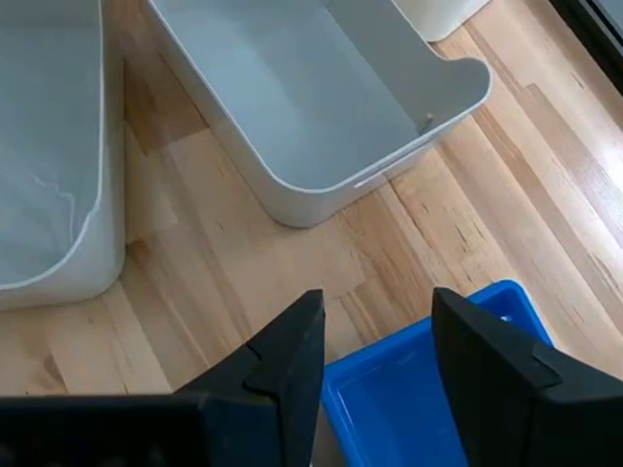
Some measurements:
Input: If x were measured leftward from the right edge, which of the white basket at (21, 238) and the image centre would have the higher x, the object or the centre?
A: the centre
B: the object
Output: B
Input: If the camera rolled a full turn around its lens axis, which side of the image would the white basket at (21, 238) be on, left or right?
A: left
B: right
Output: A
